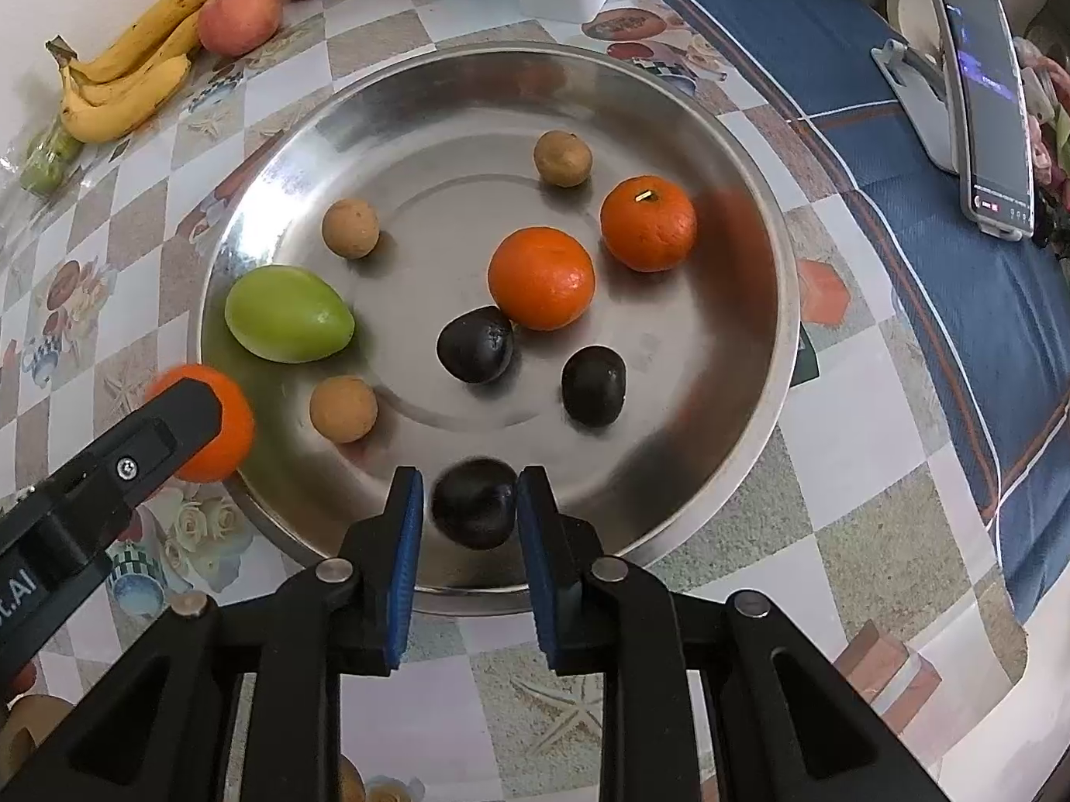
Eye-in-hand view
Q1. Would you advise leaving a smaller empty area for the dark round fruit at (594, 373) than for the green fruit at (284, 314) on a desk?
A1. Yes

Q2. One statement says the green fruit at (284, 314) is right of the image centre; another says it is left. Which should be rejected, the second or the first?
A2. The first

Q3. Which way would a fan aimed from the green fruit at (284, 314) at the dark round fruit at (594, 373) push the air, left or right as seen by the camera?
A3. Right

